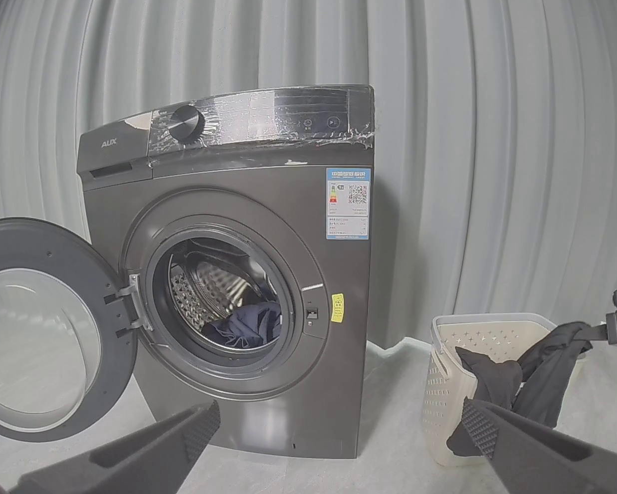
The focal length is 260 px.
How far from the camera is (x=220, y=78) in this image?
0.866 m

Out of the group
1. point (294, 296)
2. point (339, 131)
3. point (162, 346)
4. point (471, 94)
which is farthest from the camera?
point (471, 94)

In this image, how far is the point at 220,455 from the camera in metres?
0.588

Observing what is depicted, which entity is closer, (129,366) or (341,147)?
(341,147)

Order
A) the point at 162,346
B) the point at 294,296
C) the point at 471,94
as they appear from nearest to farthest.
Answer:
1. the point at 294,296
2. the point at 162,346
3. the point at 471,94

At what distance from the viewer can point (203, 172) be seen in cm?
41.5

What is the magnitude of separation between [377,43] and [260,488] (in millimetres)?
1454

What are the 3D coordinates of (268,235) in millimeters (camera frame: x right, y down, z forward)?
(-69, -19, 440)

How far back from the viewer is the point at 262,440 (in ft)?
1.856

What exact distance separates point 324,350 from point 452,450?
38.3 centimetres

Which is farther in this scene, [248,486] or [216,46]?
[216,46]

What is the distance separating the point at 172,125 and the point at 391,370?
3.372 ft

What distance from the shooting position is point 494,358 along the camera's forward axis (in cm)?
63.0

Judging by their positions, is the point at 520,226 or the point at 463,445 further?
the point at 520,226

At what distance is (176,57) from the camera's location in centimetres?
85.6

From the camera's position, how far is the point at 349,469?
534 millimetres

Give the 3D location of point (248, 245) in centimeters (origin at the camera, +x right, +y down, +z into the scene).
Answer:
(-10.3, -0.3, 44.0)

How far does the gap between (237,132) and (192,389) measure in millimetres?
569

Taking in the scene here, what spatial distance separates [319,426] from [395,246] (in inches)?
25.98

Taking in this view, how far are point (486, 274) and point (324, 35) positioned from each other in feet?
3.705

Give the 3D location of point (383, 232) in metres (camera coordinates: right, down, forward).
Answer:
(0.281, -0.056, 0.948)

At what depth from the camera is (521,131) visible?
2.594ft

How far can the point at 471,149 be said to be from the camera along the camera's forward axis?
812mm
